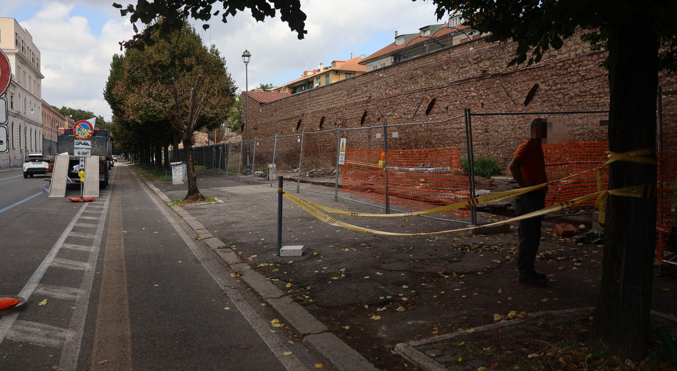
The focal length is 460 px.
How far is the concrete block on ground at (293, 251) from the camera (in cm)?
685.2
